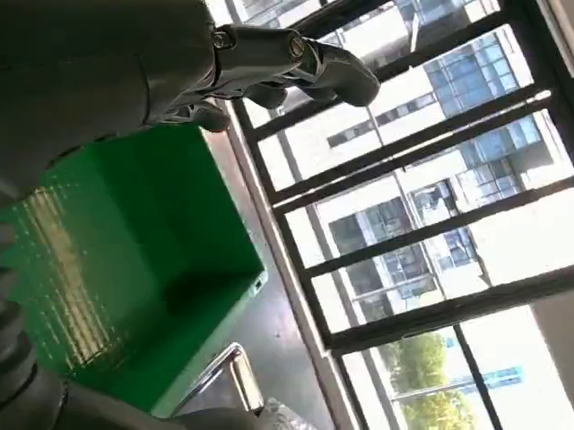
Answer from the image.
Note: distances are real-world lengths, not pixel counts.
As the crow flies, the spot at (381, 48) to the spot at (126, 260) is 3.15 m.
Straight-line distance, the box wall near (136, 242) to the spot at (373, 131): 2.91 m.
The box wall near (136, 242) sits 0.52 m from the camera.
The estimated depth of the spot at (440, 172) from the camera is 3.07 m.
